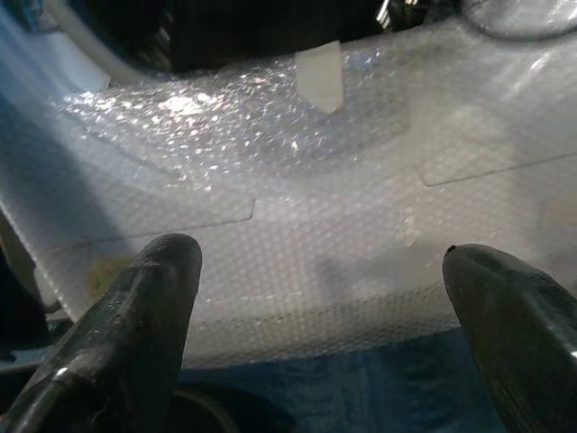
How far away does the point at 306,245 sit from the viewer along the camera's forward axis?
30.5cm

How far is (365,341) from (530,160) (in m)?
0.223

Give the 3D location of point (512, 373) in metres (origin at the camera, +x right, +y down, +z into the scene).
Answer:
(0.043, 0.031, 0.071)

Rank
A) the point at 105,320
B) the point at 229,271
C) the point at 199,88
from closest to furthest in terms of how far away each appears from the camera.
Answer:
1. the point at 105,320
2. the point at 199,88
3. the point at 229,271

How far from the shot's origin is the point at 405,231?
30.6cm

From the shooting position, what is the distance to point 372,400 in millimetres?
400

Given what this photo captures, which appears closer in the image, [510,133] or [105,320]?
[105,320]

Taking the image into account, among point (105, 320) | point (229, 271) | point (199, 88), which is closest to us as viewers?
point (105, 320)

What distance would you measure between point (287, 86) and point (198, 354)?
27.0 cm

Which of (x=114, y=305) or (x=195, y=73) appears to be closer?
(x=114, y=305)

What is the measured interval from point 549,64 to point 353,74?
0.148m

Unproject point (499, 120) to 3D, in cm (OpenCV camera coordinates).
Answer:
(15.9, -7.4, 28.0)

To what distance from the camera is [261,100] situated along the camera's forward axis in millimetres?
260

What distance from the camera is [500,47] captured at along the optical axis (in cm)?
26.2

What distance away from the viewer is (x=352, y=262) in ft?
1.035

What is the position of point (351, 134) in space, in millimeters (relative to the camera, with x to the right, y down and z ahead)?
(43, -61, 270)

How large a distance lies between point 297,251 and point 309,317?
0.076 m

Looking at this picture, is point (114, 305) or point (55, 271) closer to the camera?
point (114, 305)

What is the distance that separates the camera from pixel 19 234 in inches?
11.90

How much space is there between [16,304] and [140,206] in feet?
0.350

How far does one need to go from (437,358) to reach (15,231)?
427 mm

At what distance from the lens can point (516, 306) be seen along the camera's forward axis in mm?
69

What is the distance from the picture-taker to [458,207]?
303 millimetres
